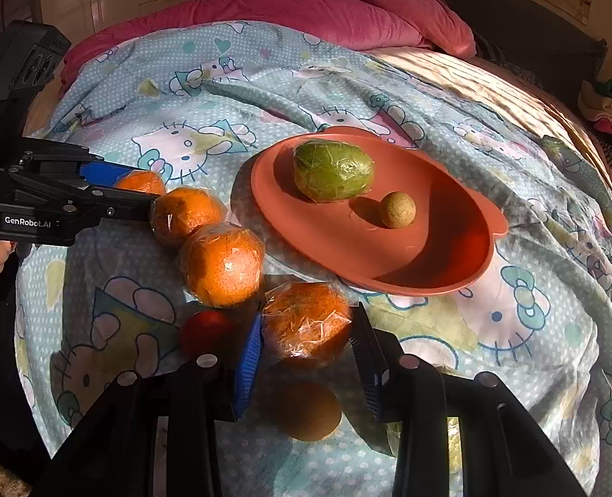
Does the spot at pixel (x=523, y=130) appear deeper in the image than the spot at pixel (x=254, y=269)? True or false?

true

Tell me if the spot at pixel (x=82, y=204) is nearer to the camera than 0.055 meters. True or false?

false

Is the spot at pixel (x=155, y=55) out past 0.1 meters from the camera? True or false?

true

Give me the range from the camera to the spot at pixel (x=389, y=287).

approximately 0.109 meters

How far is the spot at pixel (x=197, y=329) from where the picture was taken?

approximately 0.108 meters

In the actual world, the spot at pixel (x=197, y=329) is how far from the spot at pixel (x=389, y=287)?

approximately 0.084 meters

How far into the scene is the spot at pixel (x=473, y=309), counting from the camera?

approximately 0.122 meters

